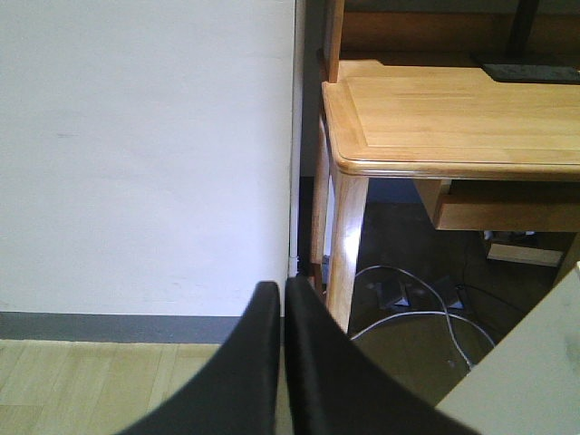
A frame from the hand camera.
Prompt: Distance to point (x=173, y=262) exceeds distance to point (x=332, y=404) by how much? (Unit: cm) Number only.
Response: 102.5

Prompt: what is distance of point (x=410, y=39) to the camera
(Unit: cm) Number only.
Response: 99.6

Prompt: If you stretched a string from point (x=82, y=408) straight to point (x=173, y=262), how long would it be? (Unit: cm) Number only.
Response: 39.9

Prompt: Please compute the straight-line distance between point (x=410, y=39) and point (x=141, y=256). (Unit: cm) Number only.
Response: 79.4

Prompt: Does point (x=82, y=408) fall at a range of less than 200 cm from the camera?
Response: yes

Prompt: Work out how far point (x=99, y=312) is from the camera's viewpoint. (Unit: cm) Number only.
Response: 118.8

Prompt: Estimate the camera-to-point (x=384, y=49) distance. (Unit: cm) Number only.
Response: 100.8

